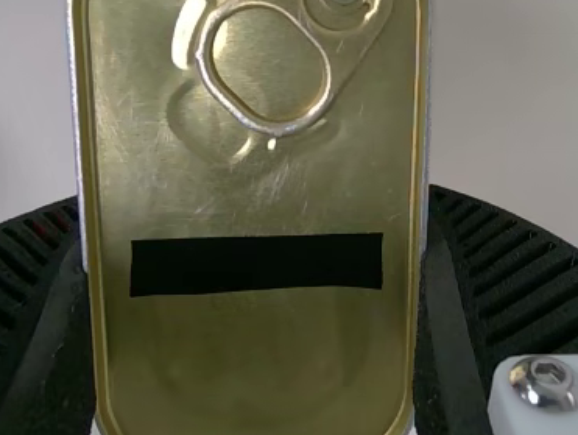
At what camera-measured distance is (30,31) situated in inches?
10.92

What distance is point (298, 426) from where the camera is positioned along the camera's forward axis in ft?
0.342

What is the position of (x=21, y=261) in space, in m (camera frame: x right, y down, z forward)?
(-0.041, 0.007, 0.095)

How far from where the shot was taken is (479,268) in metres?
0.093

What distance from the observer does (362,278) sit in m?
0.100

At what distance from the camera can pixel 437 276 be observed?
92 millimetres

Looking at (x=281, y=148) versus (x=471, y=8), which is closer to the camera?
(x=281, y=148)

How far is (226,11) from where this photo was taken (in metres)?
0.090

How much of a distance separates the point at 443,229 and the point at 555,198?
187 mm

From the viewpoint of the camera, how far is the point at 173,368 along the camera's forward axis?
102mm

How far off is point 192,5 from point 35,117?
208 millimetres

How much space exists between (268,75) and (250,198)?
0.063ft

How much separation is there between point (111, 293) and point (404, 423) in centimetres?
5.3

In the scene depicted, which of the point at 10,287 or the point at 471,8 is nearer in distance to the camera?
the point at 10,287

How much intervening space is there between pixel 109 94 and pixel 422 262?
55 millimetres

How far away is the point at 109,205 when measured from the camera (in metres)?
0.096

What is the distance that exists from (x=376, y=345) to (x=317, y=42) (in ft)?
0.162

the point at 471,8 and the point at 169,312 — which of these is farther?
the point at 471,8

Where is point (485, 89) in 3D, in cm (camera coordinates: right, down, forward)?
(8.9, -5.8, 27.2)

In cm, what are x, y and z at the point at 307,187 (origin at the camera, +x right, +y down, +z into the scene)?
(0.3, -0.5, 9.6)

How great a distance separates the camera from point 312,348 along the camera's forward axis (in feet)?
0.334
